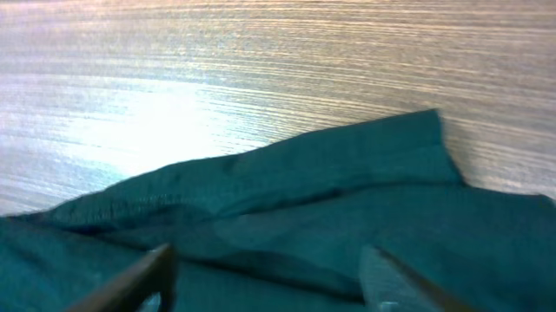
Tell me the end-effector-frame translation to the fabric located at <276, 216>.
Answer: 0.1 cm to the right / 4.4 cm down / 8.3 cm forward
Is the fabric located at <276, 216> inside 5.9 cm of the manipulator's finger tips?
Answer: nope
